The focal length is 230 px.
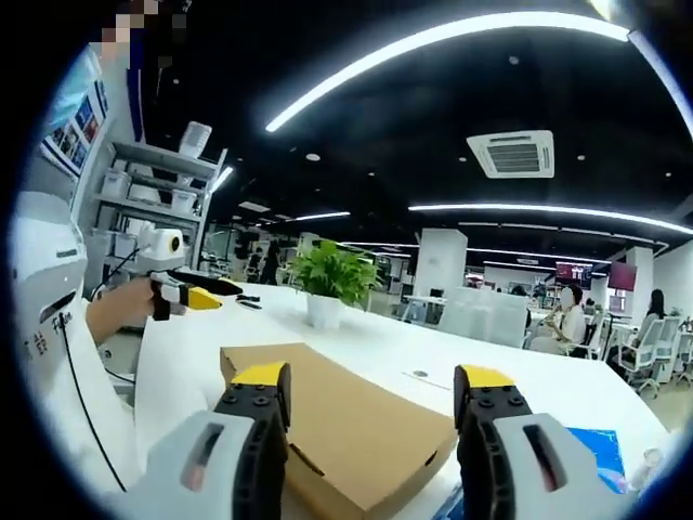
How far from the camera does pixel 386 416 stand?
0.194m

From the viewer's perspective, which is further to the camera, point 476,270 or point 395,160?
point 476,270

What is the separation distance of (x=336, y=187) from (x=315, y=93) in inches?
94.11

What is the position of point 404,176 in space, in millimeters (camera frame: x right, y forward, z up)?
(592, 3252, 1333)

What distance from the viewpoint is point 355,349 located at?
2.197 feet

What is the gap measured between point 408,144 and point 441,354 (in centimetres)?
252.0

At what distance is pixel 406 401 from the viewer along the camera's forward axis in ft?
0.751

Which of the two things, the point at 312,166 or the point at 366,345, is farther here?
the point at 312,166

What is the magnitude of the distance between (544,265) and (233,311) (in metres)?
5.992

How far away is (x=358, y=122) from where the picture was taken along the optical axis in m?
2.244

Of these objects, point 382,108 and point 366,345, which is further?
point 382,108

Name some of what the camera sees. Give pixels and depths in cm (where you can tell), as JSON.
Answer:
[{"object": "box", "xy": [344, 417], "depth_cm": 18.4}, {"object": "blue soft package", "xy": [601, 455]}]

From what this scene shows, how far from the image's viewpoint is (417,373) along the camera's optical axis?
53.6 cm

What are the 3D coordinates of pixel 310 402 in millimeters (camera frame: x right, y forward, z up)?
(-57, 200, -143)

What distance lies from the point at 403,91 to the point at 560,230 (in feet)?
14.288

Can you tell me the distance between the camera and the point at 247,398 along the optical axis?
6.9cm

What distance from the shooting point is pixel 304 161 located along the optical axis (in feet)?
10.744

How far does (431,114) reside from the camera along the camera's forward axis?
1871 mm
